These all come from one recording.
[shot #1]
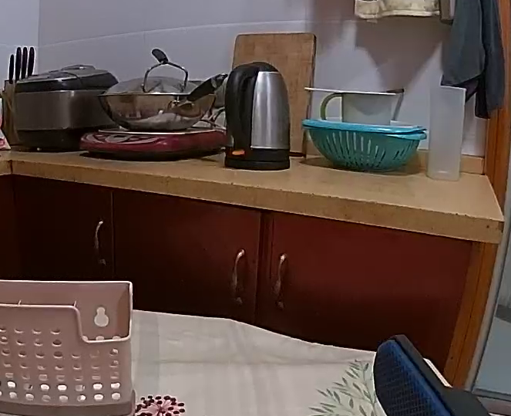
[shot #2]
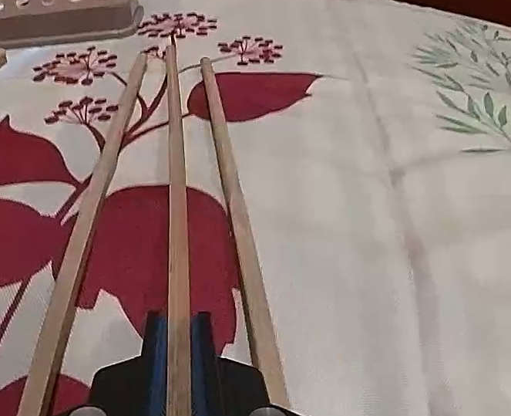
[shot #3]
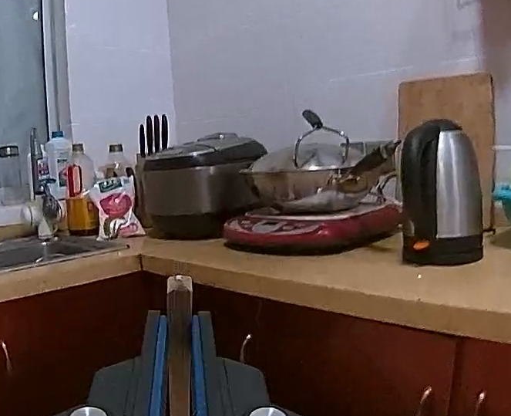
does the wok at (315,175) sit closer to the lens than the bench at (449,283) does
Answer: No.
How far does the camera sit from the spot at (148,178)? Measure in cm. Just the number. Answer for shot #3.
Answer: 118.4
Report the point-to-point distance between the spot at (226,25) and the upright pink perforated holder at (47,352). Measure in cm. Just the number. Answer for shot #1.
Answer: 123.4
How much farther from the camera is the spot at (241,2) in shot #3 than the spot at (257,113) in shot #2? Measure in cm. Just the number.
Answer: 125.7
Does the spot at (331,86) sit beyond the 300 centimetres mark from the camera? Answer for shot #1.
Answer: No.
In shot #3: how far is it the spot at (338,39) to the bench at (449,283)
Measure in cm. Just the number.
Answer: 84.8
